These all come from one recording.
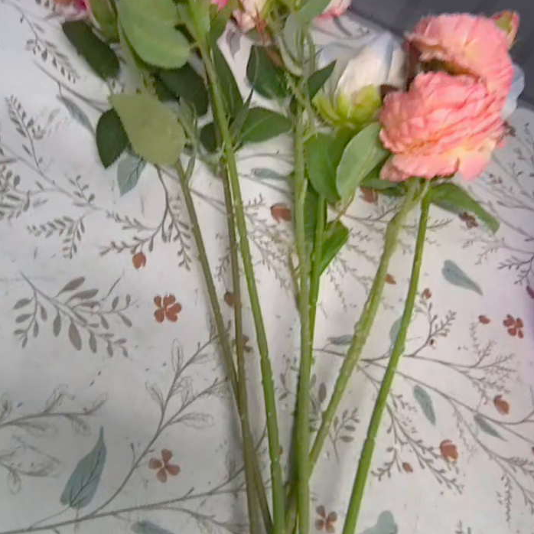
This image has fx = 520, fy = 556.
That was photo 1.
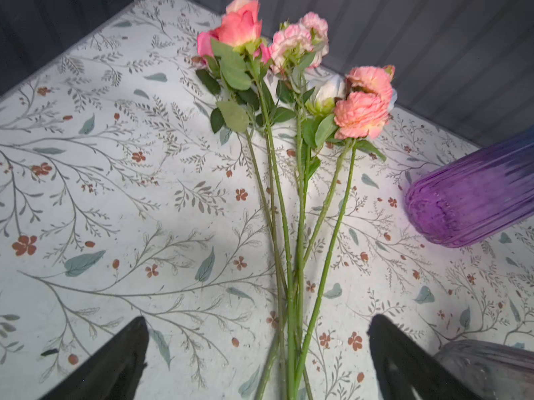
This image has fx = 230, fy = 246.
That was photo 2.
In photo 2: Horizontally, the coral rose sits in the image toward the right.
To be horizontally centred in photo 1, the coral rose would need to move left.
